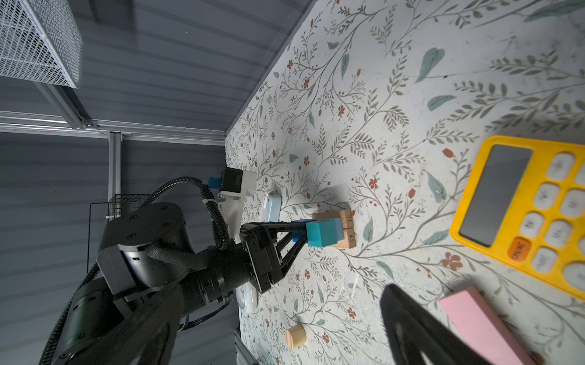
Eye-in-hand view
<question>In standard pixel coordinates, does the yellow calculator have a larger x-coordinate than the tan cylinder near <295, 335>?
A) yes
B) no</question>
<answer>A) yes</answer>
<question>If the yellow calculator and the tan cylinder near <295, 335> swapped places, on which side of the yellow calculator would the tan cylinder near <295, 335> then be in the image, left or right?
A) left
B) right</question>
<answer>B) right</answer>
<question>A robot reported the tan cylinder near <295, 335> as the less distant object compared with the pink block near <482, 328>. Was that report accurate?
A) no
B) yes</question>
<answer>A) no</answer>
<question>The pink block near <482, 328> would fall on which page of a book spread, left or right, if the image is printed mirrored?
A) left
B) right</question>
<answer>A) left</answer>
